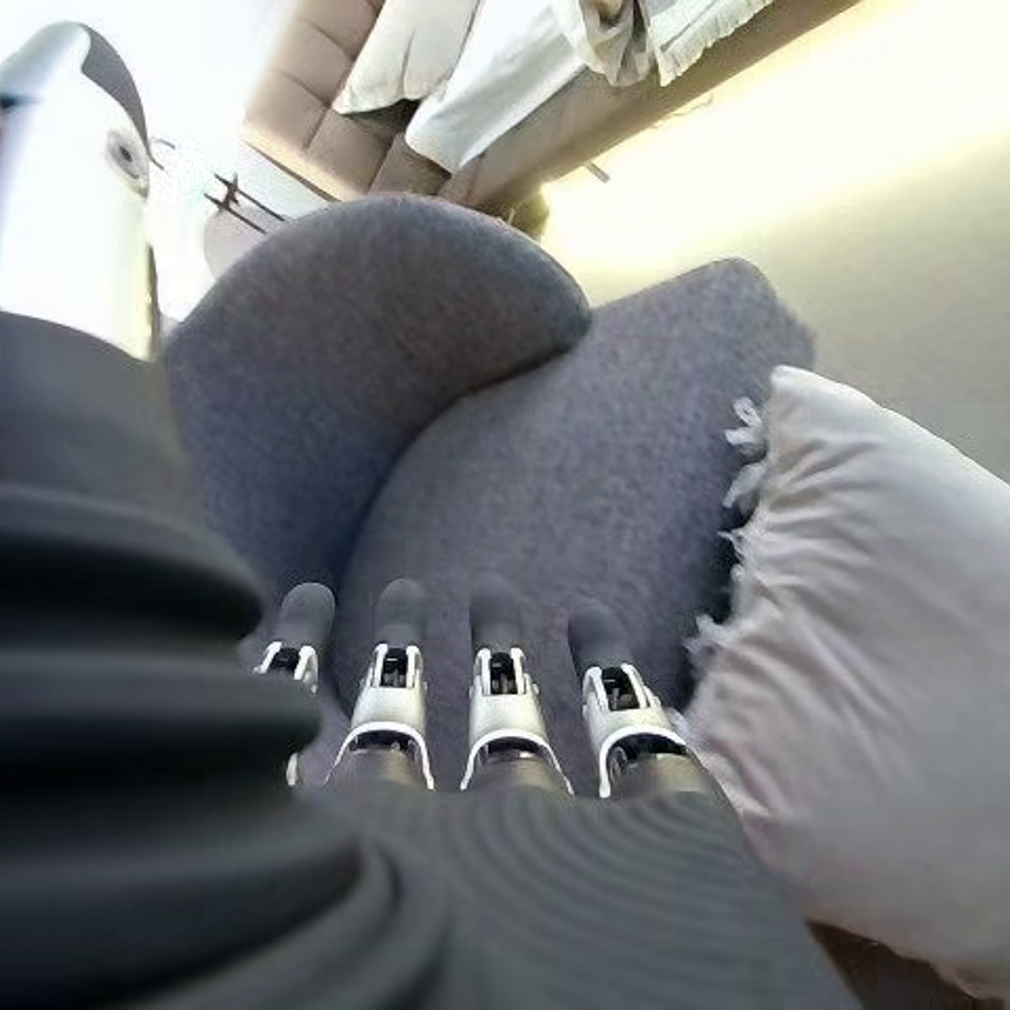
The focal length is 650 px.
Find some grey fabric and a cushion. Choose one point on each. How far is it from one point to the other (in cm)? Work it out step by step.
Grey fabric: at (573, 478), depth ≈ 60.0 cm
Cushion: at (920, 705), depth ≈ 40.6 cm
Gap across the image ≈ 21.2 cm
Depth gap = 60.0 - 40.6 = 19.4 cm
Straight-line distance = √(gap across the image² + depth gap²) = √(21.2² + 19.4²) = 28.7 cm
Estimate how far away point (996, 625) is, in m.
0.419
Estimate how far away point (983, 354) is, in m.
0.742
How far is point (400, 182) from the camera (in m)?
2.095
